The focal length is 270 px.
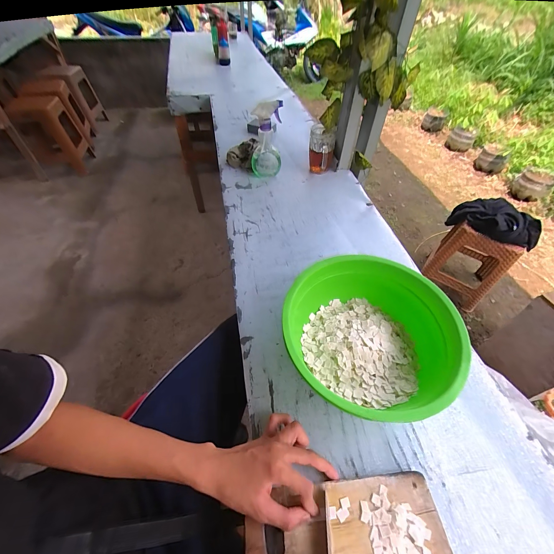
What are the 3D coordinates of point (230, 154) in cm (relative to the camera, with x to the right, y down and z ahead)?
(-14.8, -38.8, 85.2)

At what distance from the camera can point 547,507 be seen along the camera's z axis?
34.3 cm

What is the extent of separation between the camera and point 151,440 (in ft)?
1.149

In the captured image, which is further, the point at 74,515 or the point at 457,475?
the point at 457,475

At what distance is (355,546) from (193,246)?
1578 mm

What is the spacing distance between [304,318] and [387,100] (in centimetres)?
68.0

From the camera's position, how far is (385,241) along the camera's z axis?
25.93 inches

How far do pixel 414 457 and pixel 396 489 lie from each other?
0.055 m

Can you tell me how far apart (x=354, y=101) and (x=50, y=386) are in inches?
36.60

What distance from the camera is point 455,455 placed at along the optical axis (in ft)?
1.251

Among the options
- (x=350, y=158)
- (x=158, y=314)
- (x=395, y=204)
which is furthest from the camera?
(x=395, y=204)

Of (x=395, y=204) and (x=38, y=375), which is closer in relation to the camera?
(x=38, y=375)

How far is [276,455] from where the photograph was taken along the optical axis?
33.4cm

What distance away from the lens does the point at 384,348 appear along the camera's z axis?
0.443 m

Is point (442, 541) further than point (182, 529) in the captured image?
No

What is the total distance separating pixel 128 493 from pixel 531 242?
1769mm

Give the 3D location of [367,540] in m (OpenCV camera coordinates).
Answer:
(0.107, 0.312, 0.317)

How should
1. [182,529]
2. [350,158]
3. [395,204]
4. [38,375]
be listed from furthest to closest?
[395,204]
[350,158]
[182,529]
[38,375]

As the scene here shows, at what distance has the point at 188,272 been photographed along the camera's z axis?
154.8 cm

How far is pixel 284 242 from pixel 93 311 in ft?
4.150

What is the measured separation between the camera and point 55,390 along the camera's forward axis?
320mm

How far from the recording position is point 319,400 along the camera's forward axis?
0.425m

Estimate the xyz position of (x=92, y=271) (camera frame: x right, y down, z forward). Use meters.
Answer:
(-1.067, -0.032, 1.550)
